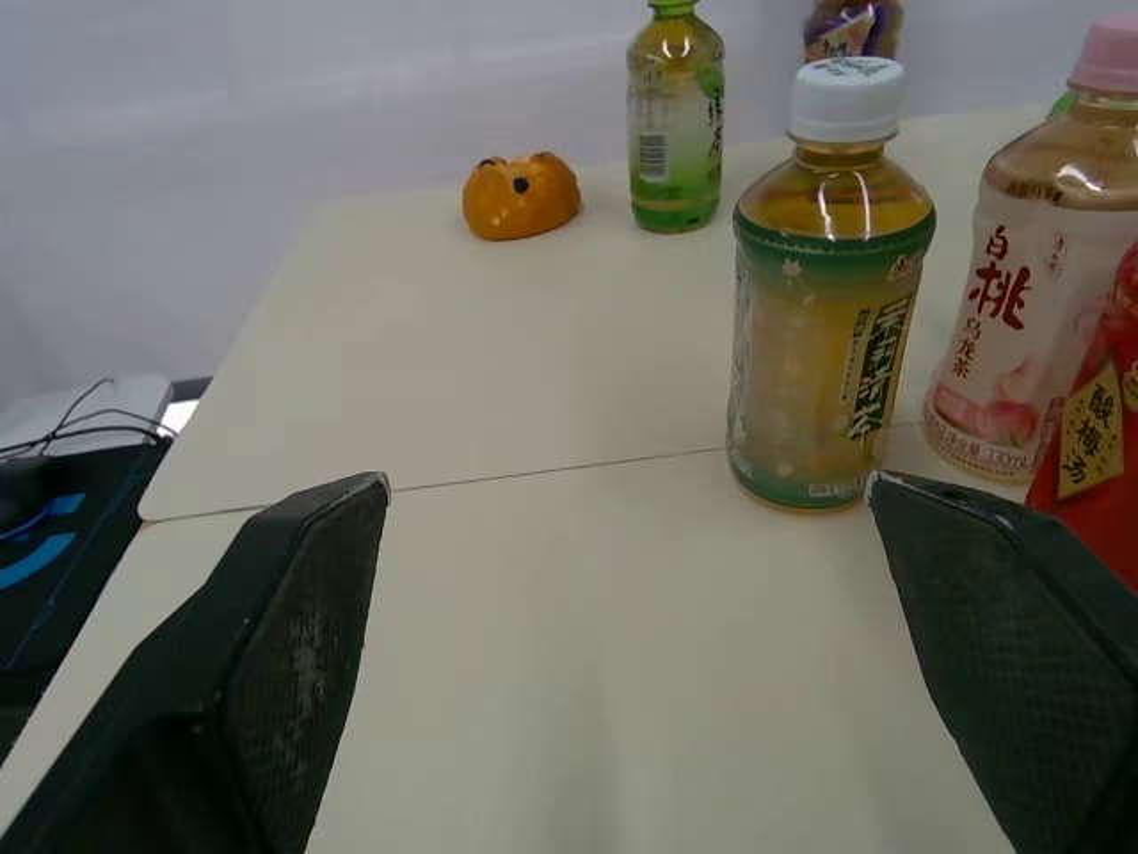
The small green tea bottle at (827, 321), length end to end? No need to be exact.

around 15cm

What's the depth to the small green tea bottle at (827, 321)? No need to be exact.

around 21cm

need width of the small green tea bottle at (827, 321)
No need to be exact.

around 6cm

